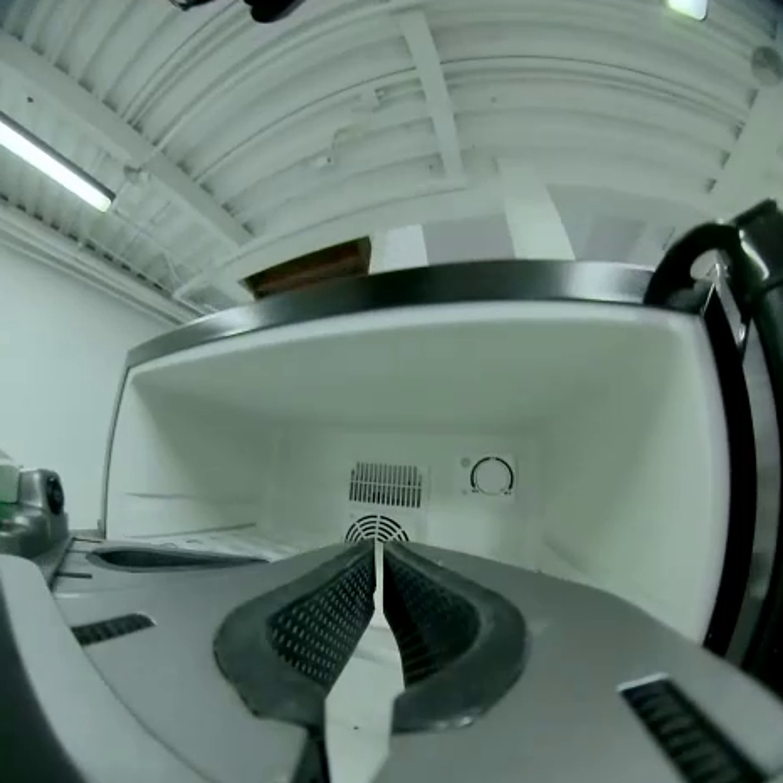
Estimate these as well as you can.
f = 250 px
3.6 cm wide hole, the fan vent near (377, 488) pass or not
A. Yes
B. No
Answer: B. No
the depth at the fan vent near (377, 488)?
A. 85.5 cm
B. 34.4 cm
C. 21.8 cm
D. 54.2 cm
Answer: B. 34.4 cm
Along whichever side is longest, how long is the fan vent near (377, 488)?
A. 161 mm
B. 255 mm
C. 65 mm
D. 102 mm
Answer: D. 102 mm
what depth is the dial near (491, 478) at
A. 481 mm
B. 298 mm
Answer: B. 298 mm
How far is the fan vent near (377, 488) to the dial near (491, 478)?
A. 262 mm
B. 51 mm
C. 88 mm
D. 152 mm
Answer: D. 152 mm
